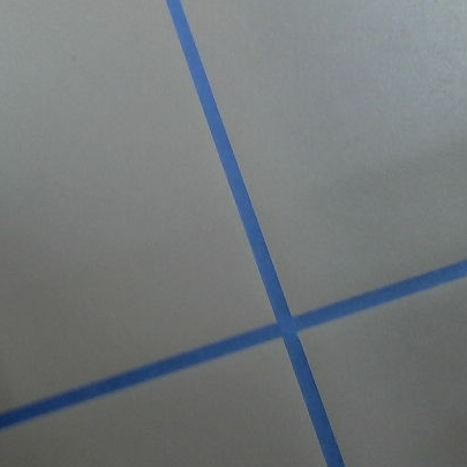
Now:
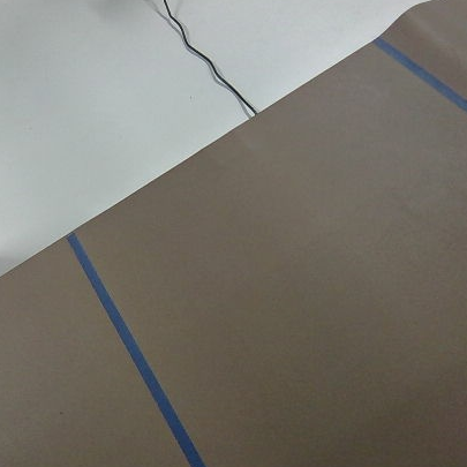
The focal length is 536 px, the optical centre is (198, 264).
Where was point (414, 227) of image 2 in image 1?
out of view
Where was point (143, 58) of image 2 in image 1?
out of view
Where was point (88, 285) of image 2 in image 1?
out of view
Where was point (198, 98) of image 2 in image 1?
out of view
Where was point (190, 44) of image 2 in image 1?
out of view
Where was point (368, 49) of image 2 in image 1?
out of view
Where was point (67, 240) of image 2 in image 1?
out of view
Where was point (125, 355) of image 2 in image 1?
[162, 14]
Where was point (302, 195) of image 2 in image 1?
out of view
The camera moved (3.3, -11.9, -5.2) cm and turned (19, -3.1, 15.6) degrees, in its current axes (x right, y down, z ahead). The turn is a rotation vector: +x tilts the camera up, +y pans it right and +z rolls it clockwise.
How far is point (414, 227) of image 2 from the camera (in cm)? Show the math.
In image 1: out of view, so can't triangulate
Depth: about 48.4 cm
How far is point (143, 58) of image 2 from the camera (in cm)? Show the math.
In image 1: out of view, so can't triangulate
Depth: about 82.9 cm
